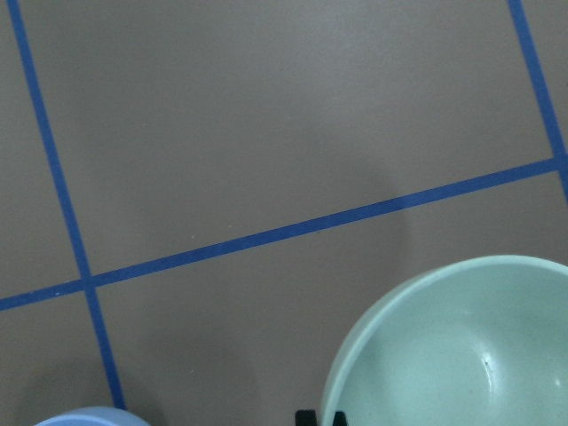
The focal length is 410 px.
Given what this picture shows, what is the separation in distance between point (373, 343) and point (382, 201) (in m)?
0.156

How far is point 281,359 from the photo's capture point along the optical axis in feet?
1.093

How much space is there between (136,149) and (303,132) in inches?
5.59

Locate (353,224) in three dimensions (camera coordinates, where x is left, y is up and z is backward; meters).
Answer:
(-0.056, -0.010, -0.327)

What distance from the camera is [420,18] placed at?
1.059 feet

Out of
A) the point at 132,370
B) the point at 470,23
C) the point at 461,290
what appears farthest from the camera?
the point at 132,370

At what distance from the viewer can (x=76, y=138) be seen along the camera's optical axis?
0.350 meters

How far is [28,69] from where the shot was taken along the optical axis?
0.355 metres

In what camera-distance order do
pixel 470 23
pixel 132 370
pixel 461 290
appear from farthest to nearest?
1. pixel 132 370
2. pixel 470 23
3. pixel 461 290

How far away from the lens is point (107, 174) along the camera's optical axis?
347 millimetres

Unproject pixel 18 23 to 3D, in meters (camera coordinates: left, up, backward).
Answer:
(0.233, 0.165, -0.356)

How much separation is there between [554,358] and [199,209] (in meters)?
0.257

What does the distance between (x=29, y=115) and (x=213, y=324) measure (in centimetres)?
24.0

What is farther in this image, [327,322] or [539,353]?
[327,322]

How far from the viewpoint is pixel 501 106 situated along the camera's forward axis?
317 millimetres

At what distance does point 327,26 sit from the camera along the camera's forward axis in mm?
329

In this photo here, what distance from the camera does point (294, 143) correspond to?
1.089ft

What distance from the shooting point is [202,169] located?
0.340m

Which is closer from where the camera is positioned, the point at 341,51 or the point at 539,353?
the point at 539,353

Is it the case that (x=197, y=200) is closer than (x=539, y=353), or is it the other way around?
(x=539, y=353)

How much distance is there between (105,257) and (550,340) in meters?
0.318

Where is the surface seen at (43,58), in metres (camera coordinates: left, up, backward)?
(0.209, 0.133, -0.353)

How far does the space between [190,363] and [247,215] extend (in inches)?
5.21
